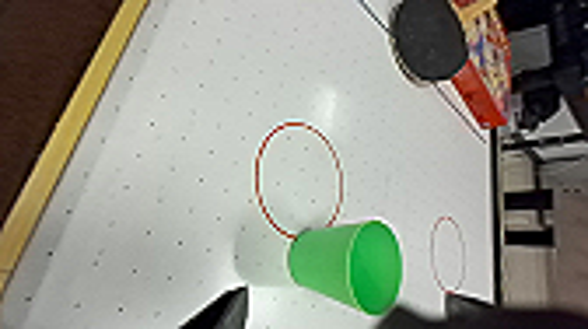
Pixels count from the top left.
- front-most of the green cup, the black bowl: The green cup.
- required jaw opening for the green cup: 2.3 inches.
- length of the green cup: 4.0 inches.
